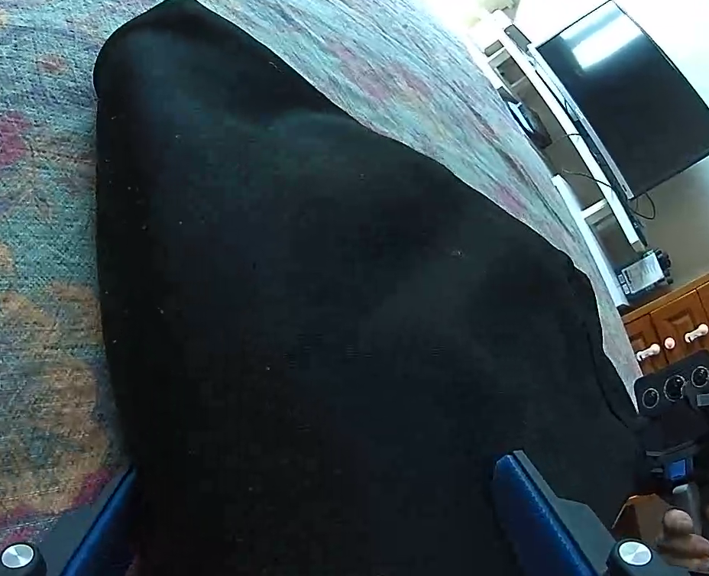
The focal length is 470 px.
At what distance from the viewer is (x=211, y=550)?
0.277ft

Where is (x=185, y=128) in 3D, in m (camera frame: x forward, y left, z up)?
(0.136, 0.053, 0.051)

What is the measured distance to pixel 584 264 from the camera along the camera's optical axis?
0.710 m

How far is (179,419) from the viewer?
9.5 cm

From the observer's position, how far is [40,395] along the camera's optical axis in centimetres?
9.8

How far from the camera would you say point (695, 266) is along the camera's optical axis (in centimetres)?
159.5

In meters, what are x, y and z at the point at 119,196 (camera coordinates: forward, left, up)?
(0.121, 0.067, 0.028)

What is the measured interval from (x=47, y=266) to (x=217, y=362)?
6.4 centimetres

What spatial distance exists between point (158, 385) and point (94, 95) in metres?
0.130

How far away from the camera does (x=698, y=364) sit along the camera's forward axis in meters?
0.318

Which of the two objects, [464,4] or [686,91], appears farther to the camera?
[464,4]

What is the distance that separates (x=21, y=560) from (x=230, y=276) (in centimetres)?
8.1

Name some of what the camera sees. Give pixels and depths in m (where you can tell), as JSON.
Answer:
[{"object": "black pants", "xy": [323, 315]}, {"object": "TV", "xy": [629, 101], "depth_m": 1.619}]

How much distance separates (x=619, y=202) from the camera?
1577 millimetres

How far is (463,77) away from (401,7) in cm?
17.5

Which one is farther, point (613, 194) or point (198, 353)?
point (613, 194)

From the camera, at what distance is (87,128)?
0.148 m

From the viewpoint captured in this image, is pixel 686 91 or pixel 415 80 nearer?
pixel 415 80
